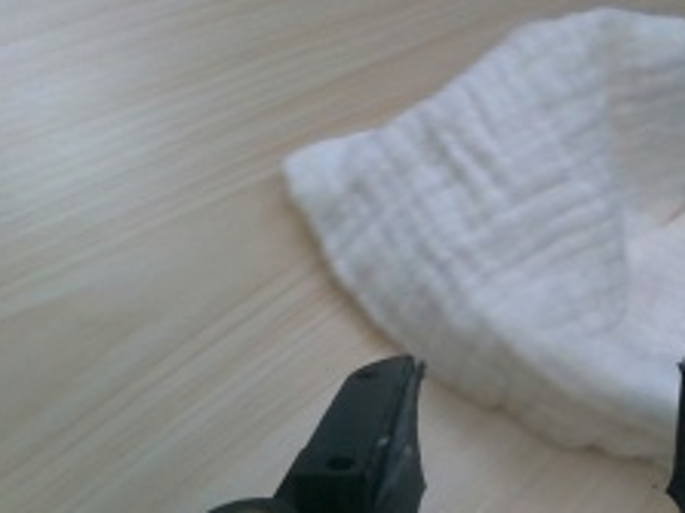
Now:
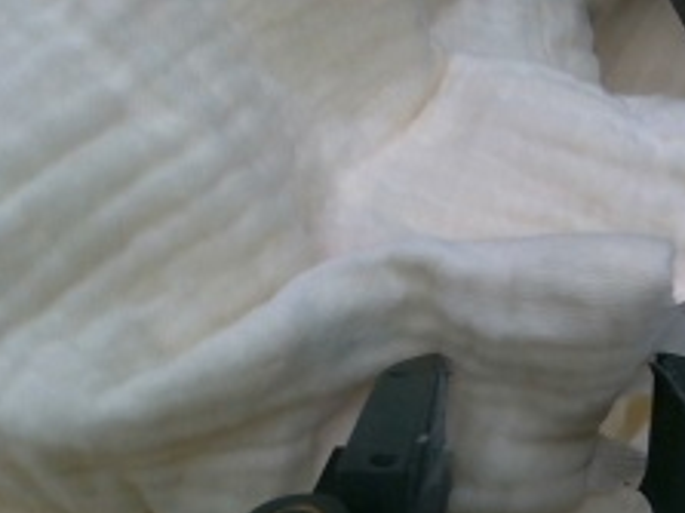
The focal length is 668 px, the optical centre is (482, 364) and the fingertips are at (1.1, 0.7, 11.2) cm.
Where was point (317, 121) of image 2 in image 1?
[624, 207]
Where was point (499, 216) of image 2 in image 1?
out of view
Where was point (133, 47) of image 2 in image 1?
[576, 148]
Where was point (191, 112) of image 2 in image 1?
[595, 185]
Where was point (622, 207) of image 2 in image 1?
out of view
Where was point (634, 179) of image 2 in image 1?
out of view
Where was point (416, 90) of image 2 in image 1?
[677, 204]
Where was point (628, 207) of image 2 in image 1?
out of view
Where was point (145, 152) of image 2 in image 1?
[575, 199]
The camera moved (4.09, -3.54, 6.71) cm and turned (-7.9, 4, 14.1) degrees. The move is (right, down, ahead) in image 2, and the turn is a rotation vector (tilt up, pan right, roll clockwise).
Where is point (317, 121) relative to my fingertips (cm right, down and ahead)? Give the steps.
Same point in image 1: (624, 207)
Lens distortion: small
With the camera's turn undone = (624, 207) rotated by (7.9, -4, -14.1) degrees = (526, 83)
Disparity in x = 526 - 317 = 209 px
Pixels from centre = 526 - 482 = 44 px
Depth = (focal length · move right - pixels from centre · move ahead) / disparity = (668 · 4.09 - 44 · 6.71) / 209 = (2732.12 - 295.24) / 209 = 2436.88 / 209 = 11.7 cm
Right of the camera = (x - centre x) · depth / focal length = (317 - 482) · 11.7 / 668 = -2.9 cm
Down from the camera = (y - centre y) · depth / focal length = (121 - 364) · 11.7 / 668 = -4.3 cm
Offset = (right, down, depth) - fingertips = (-2.9, -4.3, 11.7) - (1.1, 0.7, 11.2) = (-4.0, -5.0, 0.5) cm
Is that point where the fingertips would close? no
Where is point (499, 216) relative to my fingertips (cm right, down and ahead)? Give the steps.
Same point in image 1: out of view, so can't triangulate
Depth ≈ 12.5 cm
Right of the camera = (x - centre x) · depth / focal length = (499 - 482) · 12.5 / 668 = 0.3 cm
Down from the camera = (y - centre y) · depth / focal length = (216 - 364) · 12.5 / 668 = -2.8 cm
Offset = (right, down, depth) - fingertips = (0.3, -2.8, 12.5) - (1.1, 0.7, 11.2) = (-0.8, -3.5, 1.3) cm
Is that point where the fingertips would close? no
